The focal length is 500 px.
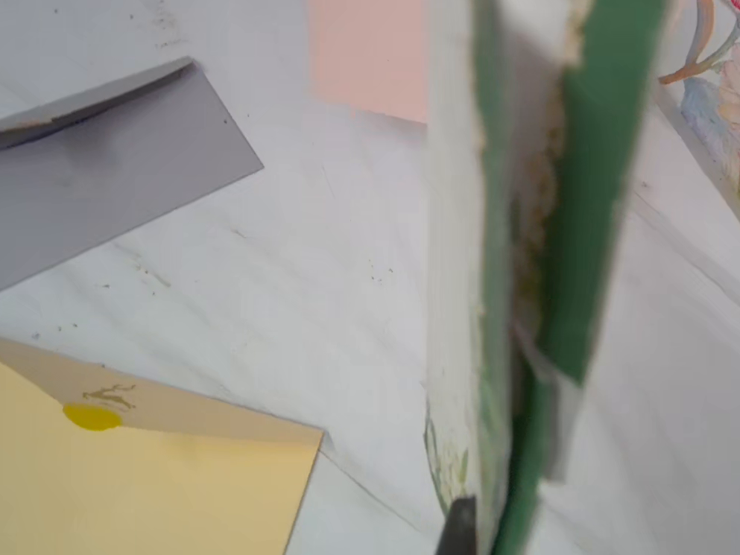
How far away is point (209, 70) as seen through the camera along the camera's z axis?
16.59 inches

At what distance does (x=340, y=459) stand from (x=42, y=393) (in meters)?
0.164

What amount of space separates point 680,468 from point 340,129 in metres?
0.351

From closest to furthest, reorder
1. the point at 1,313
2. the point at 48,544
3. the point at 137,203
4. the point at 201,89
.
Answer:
the point at 48,544 → the point at 1,313 → the point at 137,203 → the point at 201,89

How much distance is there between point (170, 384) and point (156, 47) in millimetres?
251

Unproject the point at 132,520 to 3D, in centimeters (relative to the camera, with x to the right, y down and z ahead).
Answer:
(-11.8, 11.7, 30.1)

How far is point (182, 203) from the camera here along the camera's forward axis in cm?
37.4

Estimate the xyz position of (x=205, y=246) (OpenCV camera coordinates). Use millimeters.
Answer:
(-104, -21, 364)

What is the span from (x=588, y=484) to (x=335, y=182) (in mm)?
271

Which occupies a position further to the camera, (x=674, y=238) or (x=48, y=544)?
(x=674, y=238)

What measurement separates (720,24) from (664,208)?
0.191 metres

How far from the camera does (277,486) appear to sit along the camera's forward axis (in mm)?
310

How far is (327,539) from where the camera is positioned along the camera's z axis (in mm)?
302

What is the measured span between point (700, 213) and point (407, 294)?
0.965ft

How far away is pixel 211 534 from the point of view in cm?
30.0

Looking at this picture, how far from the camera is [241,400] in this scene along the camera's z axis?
328mm

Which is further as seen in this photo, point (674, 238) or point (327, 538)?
point (674, 238)

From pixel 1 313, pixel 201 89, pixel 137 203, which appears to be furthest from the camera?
pixel 201 89

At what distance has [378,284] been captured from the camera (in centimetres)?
36.3

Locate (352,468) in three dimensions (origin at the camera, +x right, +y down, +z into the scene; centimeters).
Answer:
(-0.7, 10.6, 31.6)

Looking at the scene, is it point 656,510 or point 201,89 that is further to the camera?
point 201,89

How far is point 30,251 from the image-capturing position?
13.89 inches

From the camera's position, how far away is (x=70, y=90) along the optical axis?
402 mm
